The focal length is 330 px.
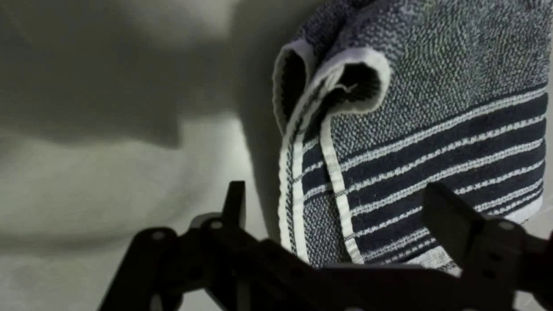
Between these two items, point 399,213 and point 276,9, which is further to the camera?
point 399,213

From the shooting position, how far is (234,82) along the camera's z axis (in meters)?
0.208

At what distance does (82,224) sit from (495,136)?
293mm

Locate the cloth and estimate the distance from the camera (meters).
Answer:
(458, 60), 0.214 meters

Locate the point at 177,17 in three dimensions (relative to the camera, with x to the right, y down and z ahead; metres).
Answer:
(-0.057, -0.079, 0.187)

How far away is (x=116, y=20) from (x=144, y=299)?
156 millimetres

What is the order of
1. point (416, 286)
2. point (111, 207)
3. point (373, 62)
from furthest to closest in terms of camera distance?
1. point (111, 207)
2. point (373, 62)
3. point (416, 286)

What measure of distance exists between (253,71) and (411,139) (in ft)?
0.386

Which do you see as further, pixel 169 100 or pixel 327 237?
pixel 327 237

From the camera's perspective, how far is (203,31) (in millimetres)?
194

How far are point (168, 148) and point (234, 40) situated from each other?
7.9 centimetres

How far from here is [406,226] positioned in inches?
9.98

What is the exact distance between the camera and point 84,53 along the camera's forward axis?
0.588ft

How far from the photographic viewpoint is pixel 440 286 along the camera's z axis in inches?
3.50

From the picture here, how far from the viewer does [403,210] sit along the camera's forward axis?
247 mm

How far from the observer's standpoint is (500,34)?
8.93 inches

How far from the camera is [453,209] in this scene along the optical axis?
13.4cm

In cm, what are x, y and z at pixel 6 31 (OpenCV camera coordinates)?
(-13.7, -6.3, 16.7)
